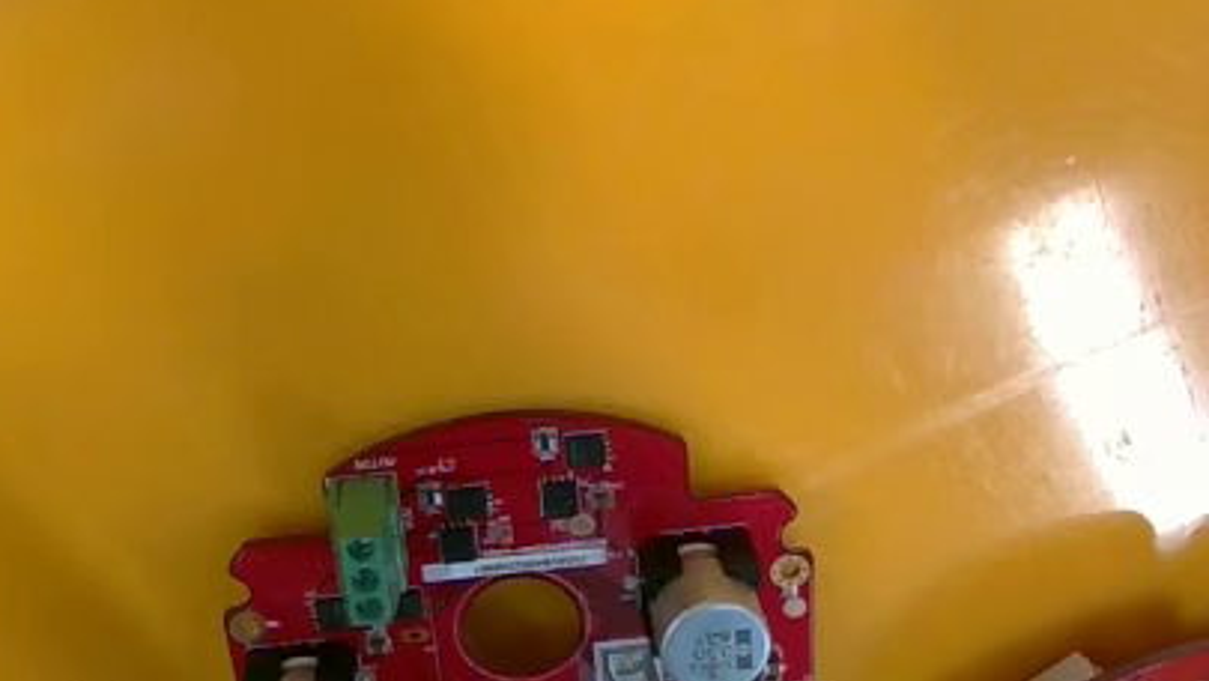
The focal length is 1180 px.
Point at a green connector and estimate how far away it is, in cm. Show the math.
Pixel: (365, 524)
Edge pixels: (360, 475), (375, 627)
Size in pixels = sqrt((375 - 360)**2 + (627 - 475)**2) = 153 px
Real size ~ 2.1 cm
Distance from the camera = focal length * real size / size in pixels = 1180 * 2.1 / 153 = 16.2 cm
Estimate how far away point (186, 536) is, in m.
0.181
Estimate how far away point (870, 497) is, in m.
0.183
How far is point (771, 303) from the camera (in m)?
0.165
